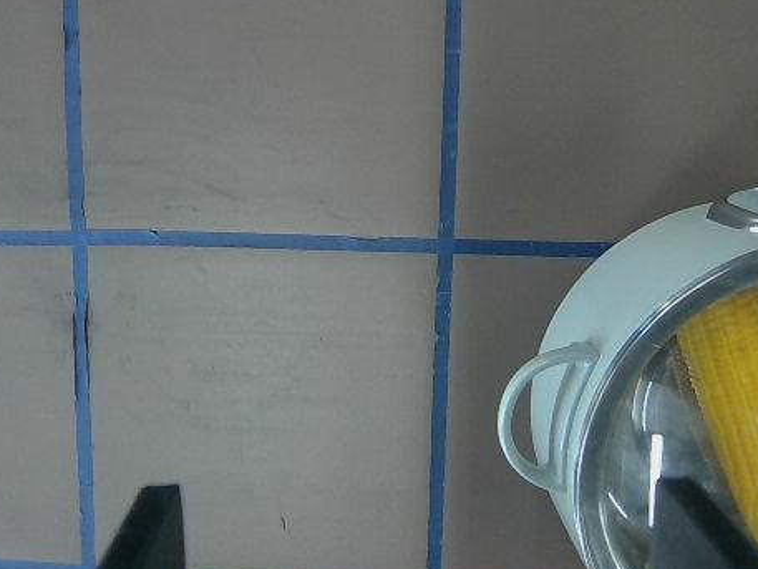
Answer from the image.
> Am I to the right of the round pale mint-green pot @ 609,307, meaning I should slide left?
No
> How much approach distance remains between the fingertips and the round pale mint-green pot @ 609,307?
The round pale mint-green pot @ 609,307 is 8.8 in ahead.
